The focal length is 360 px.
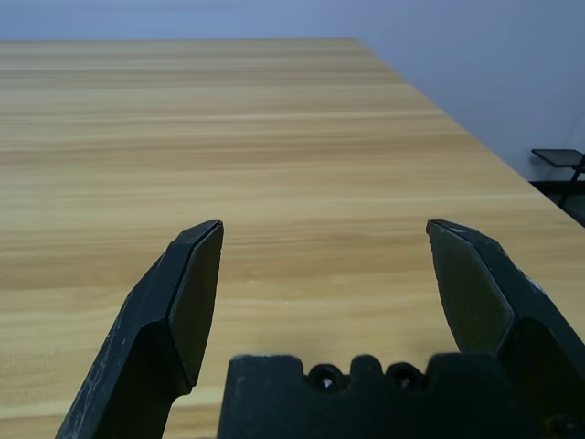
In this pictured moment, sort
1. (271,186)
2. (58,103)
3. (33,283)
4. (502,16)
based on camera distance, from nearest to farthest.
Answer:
1. (33,283)
2. (271,186)
3. (58,103)
4. (502,16)

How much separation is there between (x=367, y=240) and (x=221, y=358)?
13.5 centimetres

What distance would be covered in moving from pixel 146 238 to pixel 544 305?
9.55 inches

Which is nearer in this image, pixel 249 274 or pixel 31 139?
pixel 249 274

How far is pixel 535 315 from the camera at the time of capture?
7.6cm

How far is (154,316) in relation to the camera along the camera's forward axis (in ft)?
0.256

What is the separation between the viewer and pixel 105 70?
27.32 inches

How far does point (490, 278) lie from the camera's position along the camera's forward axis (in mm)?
87

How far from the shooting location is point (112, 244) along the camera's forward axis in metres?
0.255

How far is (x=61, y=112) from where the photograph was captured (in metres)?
0.490

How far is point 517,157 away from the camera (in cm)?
130.8

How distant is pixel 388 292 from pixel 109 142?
35.1 centimetres

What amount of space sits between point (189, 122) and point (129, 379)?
437 millimetres

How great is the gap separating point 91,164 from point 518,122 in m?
1.349

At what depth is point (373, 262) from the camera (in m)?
0.242

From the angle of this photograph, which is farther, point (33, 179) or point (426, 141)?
point (426, 141)

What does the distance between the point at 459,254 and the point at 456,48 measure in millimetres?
1179

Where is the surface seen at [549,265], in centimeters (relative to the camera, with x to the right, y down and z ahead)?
(17.7, 3.1, 24.0)

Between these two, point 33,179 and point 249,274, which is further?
point 33,179

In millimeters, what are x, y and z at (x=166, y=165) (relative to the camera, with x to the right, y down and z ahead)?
(-122, -55, 363)

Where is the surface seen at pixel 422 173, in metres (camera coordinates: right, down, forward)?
(0.133, -0.046, 0.354)

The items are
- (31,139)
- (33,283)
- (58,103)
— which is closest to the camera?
(33,283)

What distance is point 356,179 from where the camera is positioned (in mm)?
341
